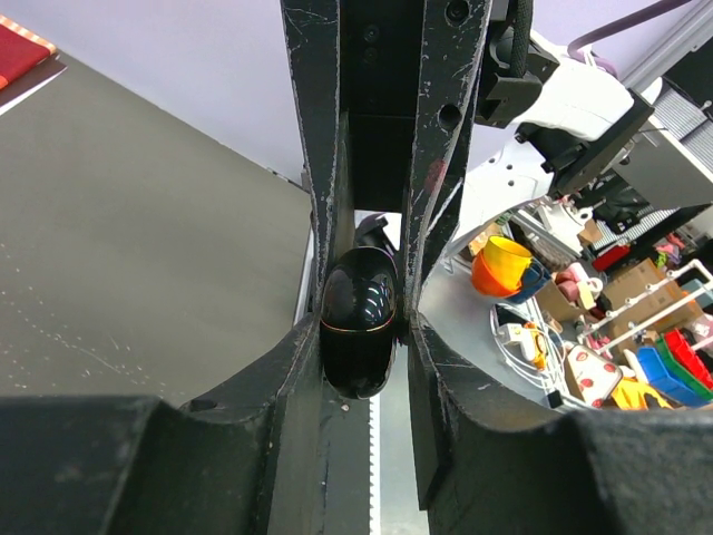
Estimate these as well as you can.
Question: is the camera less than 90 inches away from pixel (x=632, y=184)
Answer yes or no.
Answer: yes

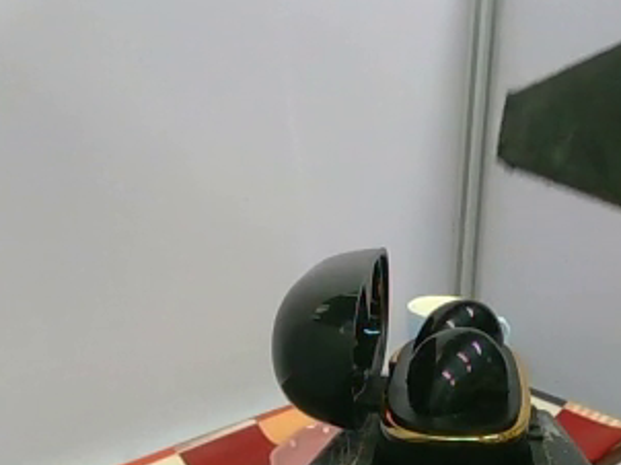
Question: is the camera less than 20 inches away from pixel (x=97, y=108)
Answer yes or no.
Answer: no

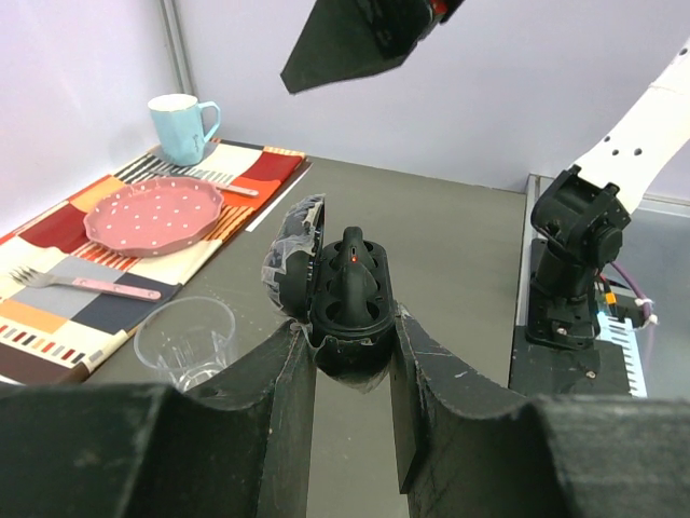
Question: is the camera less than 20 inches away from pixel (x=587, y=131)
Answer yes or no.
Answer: no

